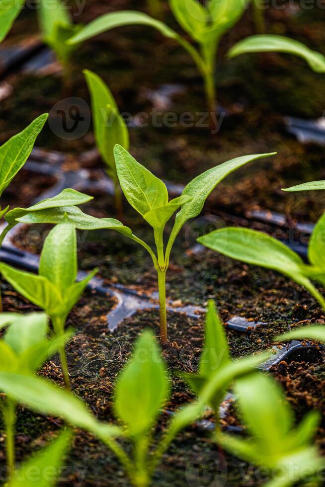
Q: Compute the norm of the vector from the seedling at (162,208) to the green leaf at (75,219). Use cm.
A: Somewhere around 2.7 cm.
Q: Please tell me the depth of the plant stem at (10,433) as seen from the camera. Use cm.
A: It's about 23.7 cm away.
Q: Estimate depth: the seedling at (162,208). Use cm.
A: 26.2 cm or so.
Q: Camera-to-green leaf at (75,219) range, in cm?
A: Roughly 26.8 cm.
Q: So is the point at (40,287) further from the camera than 40 cm, would you say? Write 1 for yes and 0 for no.
A: 0
Q: The point at (75,176) — depth, in cm?
A: 38.7 cm.
Q: Depth estimate for the point at (216,337), please. Use cm.
A: Its depth is about 23.9 cm.
Q: Depth estimate for the point at (288,218), please. Use cm.
A: Approximately 35.0 cm.
